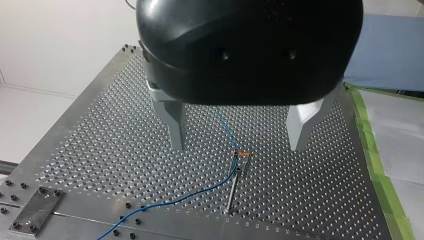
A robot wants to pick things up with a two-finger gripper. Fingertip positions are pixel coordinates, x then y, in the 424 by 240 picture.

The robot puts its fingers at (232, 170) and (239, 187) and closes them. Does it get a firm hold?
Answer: Yes

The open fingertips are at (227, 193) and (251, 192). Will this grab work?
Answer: No

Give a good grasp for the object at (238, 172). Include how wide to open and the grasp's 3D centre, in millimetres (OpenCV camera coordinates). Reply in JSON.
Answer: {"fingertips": [[227, 179], [244, 179]], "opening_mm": 32, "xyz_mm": [39, 93, 569]}

